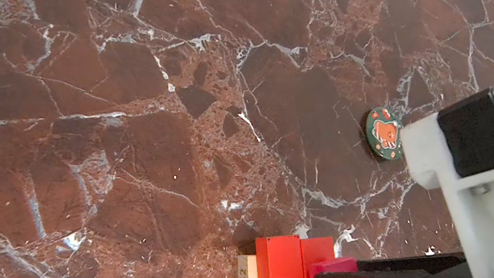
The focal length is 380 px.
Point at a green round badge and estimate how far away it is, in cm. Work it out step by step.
Position in the image: (382, 125)
Opposite edges: (382, 107), (384, 159)
Size in the image = √((384 - 382)² + (159 - 107)²) = 52 px
Physical size ≈ 4.7 cm
Distance from the camera = focal length · physical size / size in the image = 380 · 4.7 / 52 = 34.3 cm
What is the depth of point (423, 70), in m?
0.42
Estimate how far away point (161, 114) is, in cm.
27.5
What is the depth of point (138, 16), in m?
0.28
